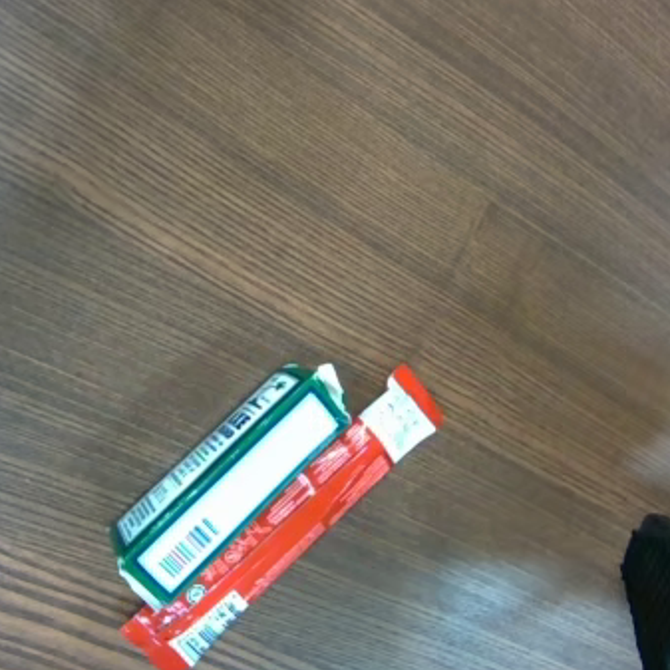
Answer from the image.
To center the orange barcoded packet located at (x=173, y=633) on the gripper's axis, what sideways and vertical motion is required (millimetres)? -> left by 52 millimetres, down by 143 millimetres
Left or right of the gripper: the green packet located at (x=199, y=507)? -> left
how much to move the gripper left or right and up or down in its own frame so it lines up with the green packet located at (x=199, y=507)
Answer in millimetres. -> left by 37 millimetres, down by 83 millimetres
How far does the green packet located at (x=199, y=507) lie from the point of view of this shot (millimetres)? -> 223 millimetres
